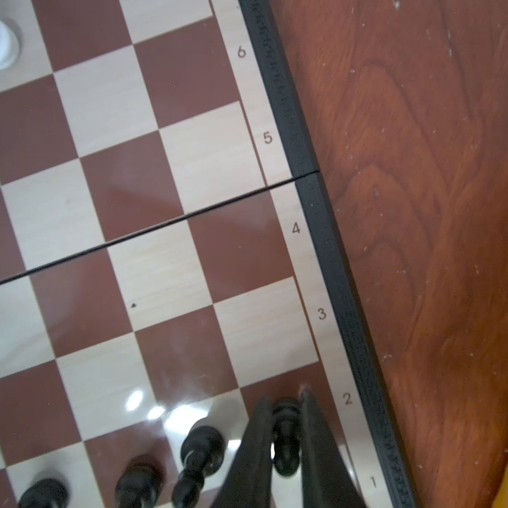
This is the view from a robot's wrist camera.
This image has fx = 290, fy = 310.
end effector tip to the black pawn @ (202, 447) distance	3.3 centimeters
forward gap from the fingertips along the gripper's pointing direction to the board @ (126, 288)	2.8 centimeters
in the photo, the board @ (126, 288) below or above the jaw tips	Above
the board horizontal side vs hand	Left
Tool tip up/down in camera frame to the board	Up
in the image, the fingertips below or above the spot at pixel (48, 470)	Above
